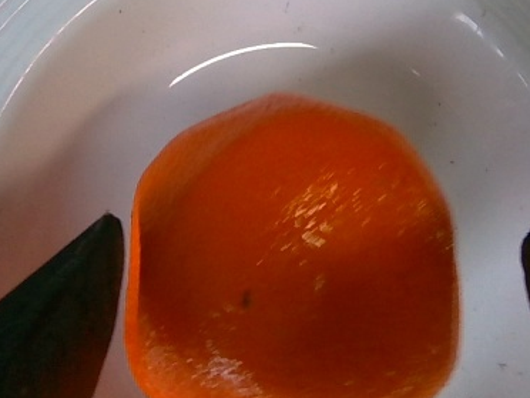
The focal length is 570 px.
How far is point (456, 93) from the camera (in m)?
0.170
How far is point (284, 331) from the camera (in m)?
0.095
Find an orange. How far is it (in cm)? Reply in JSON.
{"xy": [291, 298], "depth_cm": 9.6}
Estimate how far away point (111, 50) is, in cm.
14.2
